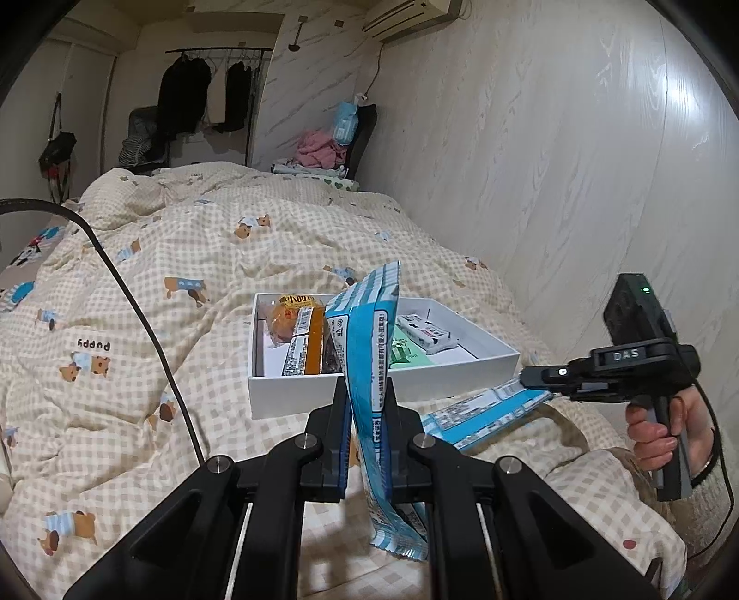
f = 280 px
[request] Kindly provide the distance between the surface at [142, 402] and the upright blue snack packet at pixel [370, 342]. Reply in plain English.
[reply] roughly 29.8 cm
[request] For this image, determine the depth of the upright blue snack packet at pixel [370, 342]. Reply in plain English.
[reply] 9.7 cm.
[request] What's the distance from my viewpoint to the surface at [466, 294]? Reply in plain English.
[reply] Roughly 49.1 cm from the viewpoint.
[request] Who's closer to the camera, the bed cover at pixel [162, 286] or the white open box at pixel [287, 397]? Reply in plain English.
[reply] It's the white open box.
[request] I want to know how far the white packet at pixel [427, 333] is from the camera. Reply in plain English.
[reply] I'd estimate 35.0 cm.
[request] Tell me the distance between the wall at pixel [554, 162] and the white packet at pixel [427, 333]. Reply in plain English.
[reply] About 62.8 cm.
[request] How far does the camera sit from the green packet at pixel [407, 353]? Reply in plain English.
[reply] It's roughly 30.5 cm from the lens.
